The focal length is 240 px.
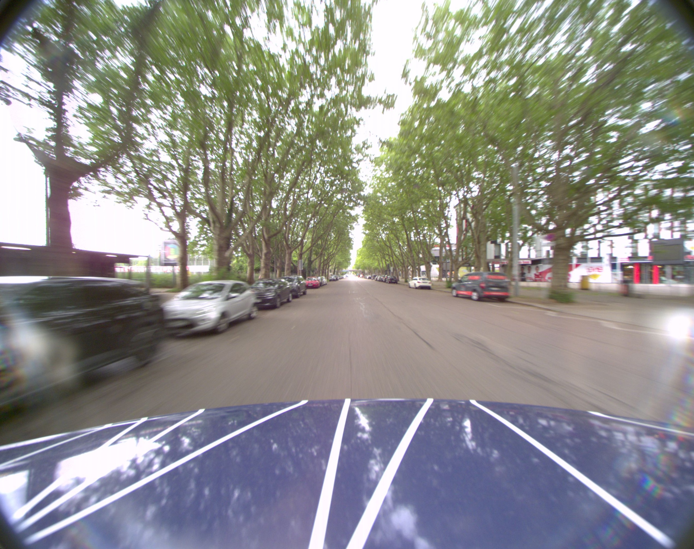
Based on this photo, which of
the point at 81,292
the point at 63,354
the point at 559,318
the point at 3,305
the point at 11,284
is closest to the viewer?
the point at 3,305

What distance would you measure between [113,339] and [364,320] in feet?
21.8

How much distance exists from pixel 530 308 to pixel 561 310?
1279 mm

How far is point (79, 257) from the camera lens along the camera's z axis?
6.22 m

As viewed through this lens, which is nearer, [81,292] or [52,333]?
[52,333]

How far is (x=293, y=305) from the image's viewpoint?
13.9m

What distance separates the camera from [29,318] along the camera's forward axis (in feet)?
11.7

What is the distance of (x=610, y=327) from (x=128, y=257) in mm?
33314

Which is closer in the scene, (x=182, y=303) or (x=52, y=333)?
(x=52, y=333)

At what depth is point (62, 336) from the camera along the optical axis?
318cm

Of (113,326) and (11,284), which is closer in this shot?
(113,326)

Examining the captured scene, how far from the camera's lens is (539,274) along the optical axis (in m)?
47.8

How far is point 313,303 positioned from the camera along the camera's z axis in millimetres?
14953

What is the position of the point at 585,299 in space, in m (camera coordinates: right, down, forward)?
(14.34, 1.36, 14.75)

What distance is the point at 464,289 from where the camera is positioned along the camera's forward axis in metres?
15.8

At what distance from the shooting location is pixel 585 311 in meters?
11.1

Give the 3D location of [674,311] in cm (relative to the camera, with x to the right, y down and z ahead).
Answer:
(1412, 147, 1055)

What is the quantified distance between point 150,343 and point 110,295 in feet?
3.56

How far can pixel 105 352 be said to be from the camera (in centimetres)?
366

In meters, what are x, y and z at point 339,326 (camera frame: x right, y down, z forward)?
(-0.30, 1.63, 8.01)

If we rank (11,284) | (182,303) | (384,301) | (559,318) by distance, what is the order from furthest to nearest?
1. (11,284)
2. (384,301)
3. (559,318)
4. (182,303)

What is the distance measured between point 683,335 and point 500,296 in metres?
6.82

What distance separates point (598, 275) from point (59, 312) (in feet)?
190
